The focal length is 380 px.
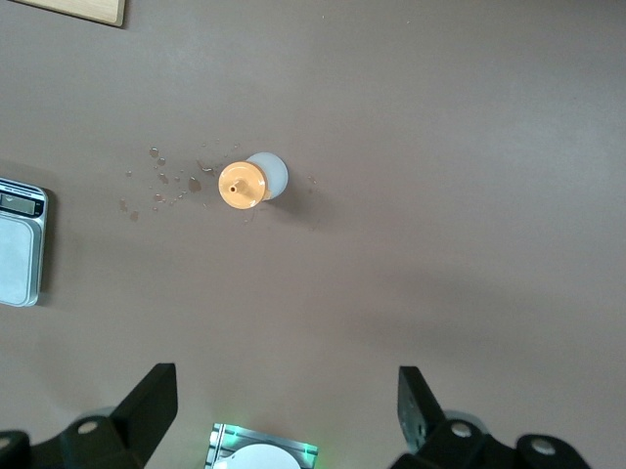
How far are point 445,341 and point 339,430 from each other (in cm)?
25.0

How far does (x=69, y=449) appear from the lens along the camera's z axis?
9.6cm

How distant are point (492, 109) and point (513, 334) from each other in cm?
36.3

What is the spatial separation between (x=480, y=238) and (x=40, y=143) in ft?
2.296

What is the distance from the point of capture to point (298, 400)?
2.185 feet

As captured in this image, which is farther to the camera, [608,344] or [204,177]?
[608,344]

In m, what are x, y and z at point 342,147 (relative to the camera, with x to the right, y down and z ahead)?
(0.041, -0.133, 0.566)

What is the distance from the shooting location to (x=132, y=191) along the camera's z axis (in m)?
0.592

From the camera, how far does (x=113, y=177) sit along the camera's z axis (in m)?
0.588

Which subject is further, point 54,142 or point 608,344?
point 608,344

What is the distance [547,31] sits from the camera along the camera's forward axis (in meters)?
0.521

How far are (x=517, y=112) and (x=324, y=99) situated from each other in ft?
0.926

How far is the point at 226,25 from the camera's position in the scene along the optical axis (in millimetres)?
534

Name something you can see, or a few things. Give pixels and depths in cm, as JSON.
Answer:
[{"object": "sauce bottle", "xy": [251, 181], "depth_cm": 42.0}]

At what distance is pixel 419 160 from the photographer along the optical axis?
0.566 meters

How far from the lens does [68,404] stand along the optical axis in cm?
68.4

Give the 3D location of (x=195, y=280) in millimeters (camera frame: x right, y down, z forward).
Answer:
(-198, 74, 622)
